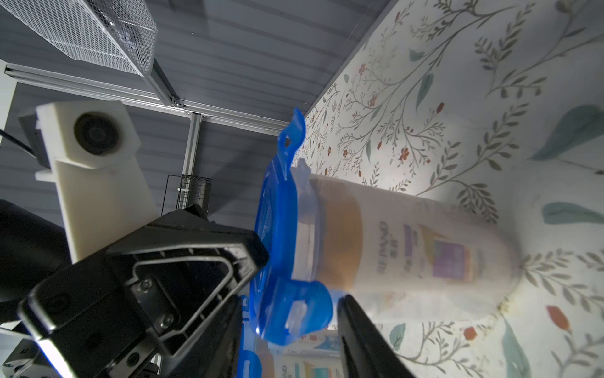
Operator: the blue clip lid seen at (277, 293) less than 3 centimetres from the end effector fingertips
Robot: yes
